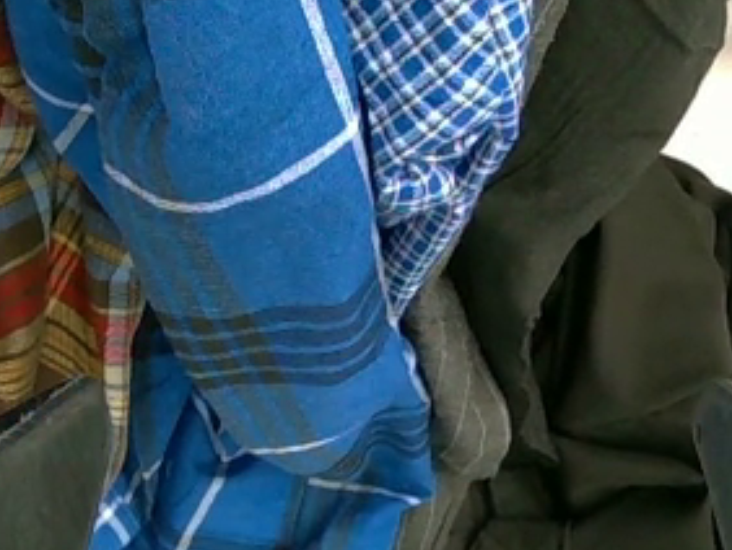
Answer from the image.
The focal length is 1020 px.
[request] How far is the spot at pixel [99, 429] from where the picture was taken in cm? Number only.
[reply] 14.6
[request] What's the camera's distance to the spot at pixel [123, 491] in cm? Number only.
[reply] 38.8
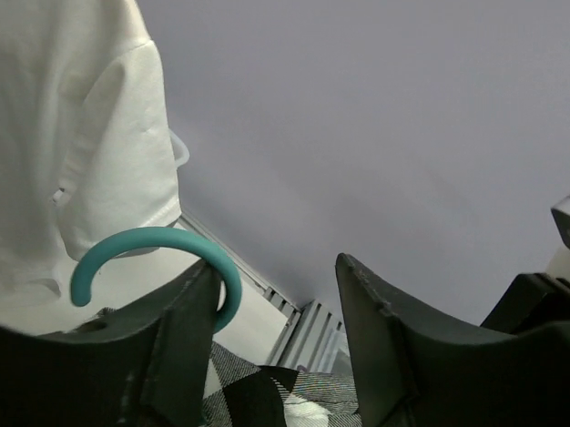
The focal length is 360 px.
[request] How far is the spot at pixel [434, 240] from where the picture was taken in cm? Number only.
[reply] 58.8
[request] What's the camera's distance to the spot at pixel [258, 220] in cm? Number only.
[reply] 70.6
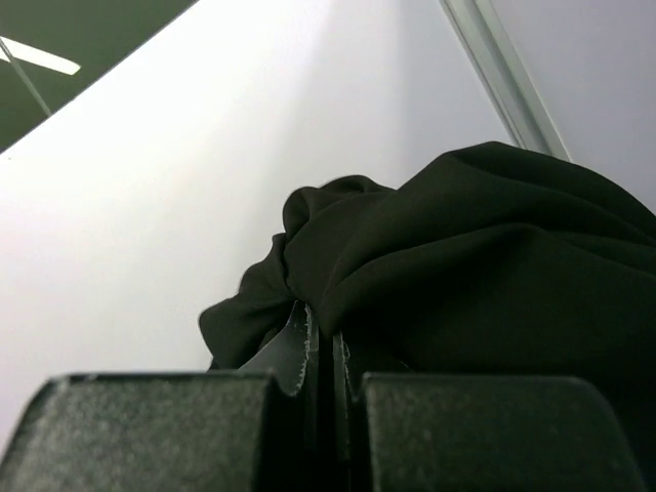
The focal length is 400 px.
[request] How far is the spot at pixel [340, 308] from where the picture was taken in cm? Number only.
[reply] 10.4
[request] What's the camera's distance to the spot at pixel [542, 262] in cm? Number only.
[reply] 12.6
